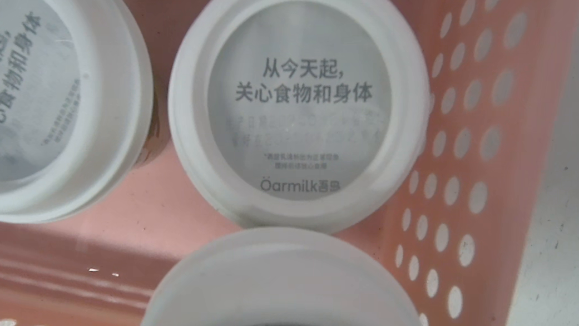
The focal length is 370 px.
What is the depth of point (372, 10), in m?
0.098
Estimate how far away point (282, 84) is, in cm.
10.4
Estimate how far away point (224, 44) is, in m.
0.103
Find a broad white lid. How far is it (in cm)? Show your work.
Pixel: (362, 27)
Endpoints: (169, 87), (428, 104)
Apparent size = sqrt((428 - 169)^2 + (104 - 87)^2) = 260 px
True size ≈ 7.1 cm
Depth = focal length * true size / apparent size = 370 * 7.1 / 260 = 10.1 cm
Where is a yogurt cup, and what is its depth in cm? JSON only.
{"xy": [13, 101], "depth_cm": 10.3}
